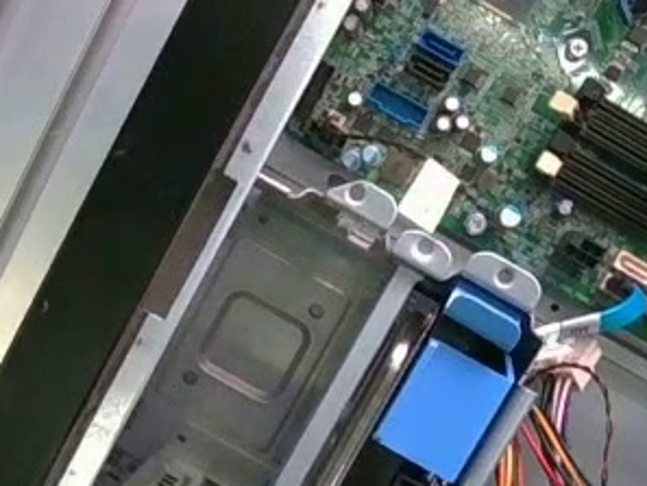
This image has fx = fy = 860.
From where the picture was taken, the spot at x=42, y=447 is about 17cm away.
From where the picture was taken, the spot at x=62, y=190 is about 35cm away.
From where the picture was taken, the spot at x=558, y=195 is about 33cm away.
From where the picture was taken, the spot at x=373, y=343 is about 19cm away.
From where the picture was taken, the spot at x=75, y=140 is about 35cm away.
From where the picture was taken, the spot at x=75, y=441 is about 18cm away.
